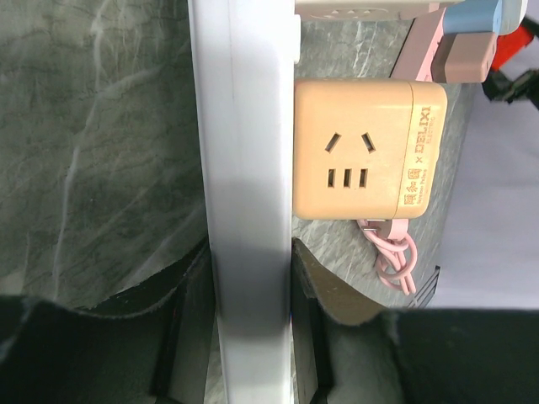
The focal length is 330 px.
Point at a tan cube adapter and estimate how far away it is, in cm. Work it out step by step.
Location: (358, 147)
Edge pixels: (368, 219), (371, 79)
Size in the image = √((371 − 368)² + (219 − 79)²) = 140 px
Physical size ≈ 5.5 cm
Distance from the camera = focal length × physical size / size in the image = 330 × 5.5 / 140 = 13.0 cm
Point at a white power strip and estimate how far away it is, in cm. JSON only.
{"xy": [245, 168], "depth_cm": 10.7}
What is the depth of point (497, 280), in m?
0.69
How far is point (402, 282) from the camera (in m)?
0.39
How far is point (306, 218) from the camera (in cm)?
13.9
